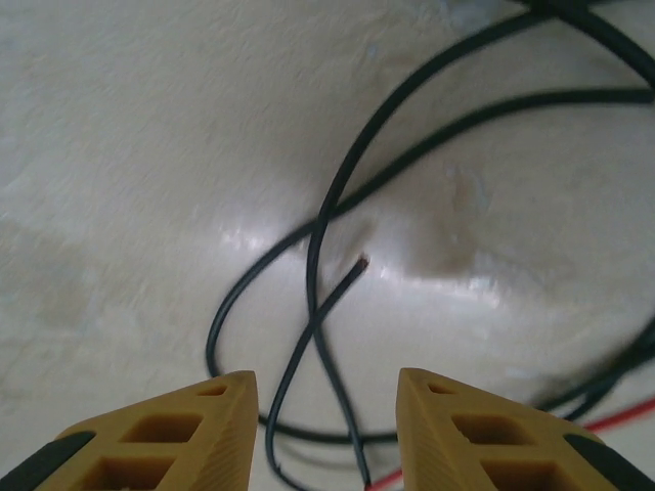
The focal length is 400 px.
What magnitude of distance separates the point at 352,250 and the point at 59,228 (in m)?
0.097

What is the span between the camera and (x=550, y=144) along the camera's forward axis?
0.301ft

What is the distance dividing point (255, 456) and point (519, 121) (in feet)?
0.507

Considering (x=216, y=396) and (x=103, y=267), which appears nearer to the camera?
(x=216, y=396)

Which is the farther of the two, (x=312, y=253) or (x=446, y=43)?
(x=312, y=253)

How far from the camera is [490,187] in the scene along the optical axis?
0.324ft

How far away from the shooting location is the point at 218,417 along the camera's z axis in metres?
0.070

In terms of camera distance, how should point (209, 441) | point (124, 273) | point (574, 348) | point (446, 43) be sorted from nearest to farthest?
point (209, 441)
point (446, 43)
point (574, 348)
point (124, 273)

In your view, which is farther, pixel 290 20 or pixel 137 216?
pixel 137 216

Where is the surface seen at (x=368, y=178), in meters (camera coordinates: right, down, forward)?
(0.011, -0.017, 0.104)

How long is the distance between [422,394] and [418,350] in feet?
0.156

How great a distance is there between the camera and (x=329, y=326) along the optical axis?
127 mm

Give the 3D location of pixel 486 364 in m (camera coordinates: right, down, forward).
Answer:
(0.049, 0.037, 0.122)

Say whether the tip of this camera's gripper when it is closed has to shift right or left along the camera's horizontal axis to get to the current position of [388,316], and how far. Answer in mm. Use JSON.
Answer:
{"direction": "right", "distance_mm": 18}

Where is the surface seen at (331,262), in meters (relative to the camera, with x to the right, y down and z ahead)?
(0.002, 0.006, 0.117)

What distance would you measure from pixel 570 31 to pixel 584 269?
0.187 feet

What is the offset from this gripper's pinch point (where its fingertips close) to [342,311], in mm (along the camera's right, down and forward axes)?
(5, -13, 30)

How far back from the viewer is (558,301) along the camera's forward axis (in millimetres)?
108

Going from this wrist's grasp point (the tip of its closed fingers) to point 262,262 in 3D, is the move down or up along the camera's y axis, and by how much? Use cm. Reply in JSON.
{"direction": "up", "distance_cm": 2.8}

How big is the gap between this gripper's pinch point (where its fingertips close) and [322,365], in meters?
0.039

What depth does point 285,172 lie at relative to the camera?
0.108m

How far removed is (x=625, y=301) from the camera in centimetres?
10.4

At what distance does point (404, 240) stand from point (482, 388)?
0.056m

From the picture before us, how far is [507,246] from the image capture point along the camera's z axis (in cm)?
10.4

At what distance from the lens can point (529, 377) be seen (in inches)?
4.75

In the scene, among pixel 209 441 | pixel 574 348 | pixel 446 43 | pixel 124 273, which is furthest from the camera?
pixel 124 273

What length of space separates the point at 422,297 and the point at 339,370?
4.0 centimetres
